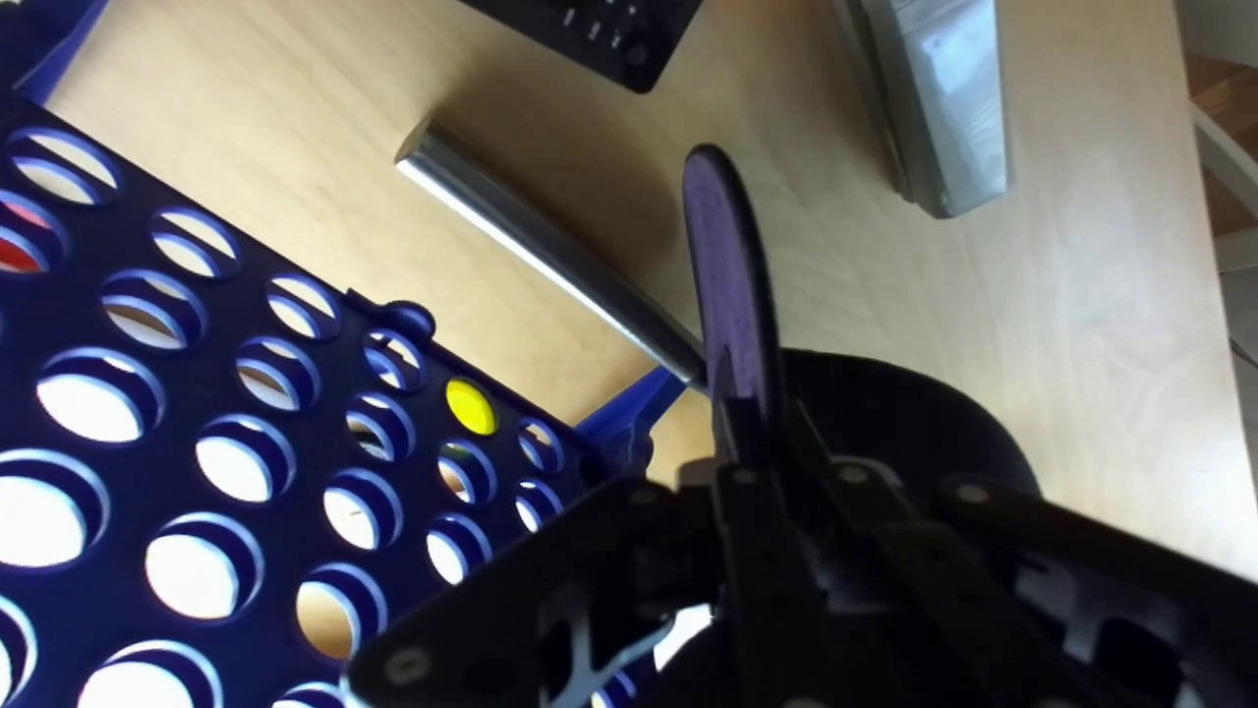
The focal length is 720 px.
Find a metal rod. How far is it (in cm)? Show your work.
Location: (551, 252)
Opposite edges: (547, 277), (576, 240)
Size in the image = sqrt((576 - 547)**2 + (277 - 240)**2) = 47 px
Physical size ~ 1.9 cm
Distance from the camera = focal length * physical size / size in the image = 720 * 1.9 / 47 = 29.1 cm
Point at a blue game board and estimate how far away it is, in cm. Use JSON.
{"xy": [246, 442], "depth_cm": 19.2}
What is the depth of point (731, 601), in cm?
9.0
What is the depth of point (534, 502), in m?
0.27
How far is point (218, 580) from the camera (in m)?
0.17
